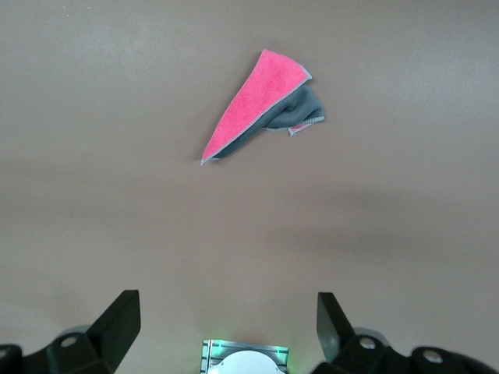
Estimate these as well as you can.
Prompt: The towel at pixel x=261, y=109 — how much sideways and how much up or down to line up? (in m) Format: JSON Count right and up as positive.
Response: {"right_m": 0.032, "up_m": 0.153}

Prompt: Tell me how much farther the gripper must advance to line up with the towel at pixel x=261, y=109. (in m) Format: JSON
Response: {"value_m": 0.375}

